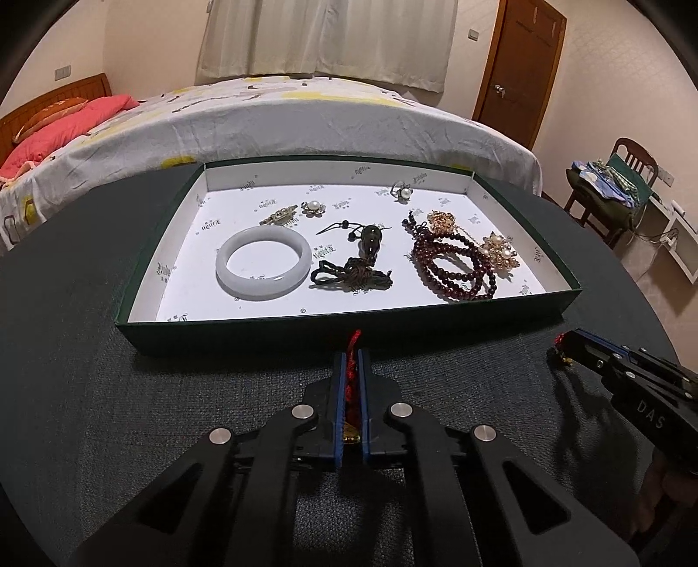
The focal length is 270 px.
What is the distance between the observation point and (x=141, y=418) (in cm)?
9.7

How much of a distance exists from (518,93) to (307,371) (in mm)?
2563

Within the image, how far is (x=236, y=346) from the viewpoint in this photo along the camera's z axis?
123 millimetres

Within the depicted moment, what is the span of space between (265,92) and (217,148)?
298 mm

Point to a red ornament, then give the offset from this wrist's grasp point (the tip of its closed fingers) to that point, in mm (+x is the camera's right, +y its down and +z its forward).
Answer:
(354, 340), offset (1, -10, 2)

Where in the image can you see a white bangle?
[264, 261]

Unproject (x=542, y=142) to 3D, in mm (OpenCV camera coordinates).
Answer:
(1807, -1424, 1773)

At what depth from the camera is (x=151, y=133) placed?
13.00 inches

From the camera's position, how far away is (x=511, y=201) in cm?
38.1

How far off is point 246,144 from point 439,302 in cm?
42.0

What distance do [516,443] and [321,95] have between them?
621 mm

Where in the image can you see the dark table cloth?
(130, 392)

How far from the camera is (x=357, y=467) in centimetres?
10.4

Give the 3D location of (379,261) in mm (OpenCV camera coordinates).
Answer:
(20, -23, 199)

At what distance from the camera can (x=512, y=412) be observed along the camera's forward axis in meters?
0.128

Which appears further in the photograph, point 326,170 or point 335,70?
point 335,70

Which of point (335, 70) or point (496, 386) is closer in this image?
point (496, 386)

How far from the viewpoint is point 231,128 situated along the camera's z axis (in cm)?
37.1

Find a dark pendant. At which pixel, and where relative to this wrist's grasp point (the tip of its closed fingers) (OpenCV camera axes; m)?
(361, 261), offset (0.007, -0.056, 0.052)

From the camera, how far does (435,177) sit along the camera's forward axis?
0.293 meters

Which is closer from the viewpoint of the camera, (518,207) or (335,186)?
(335,186)
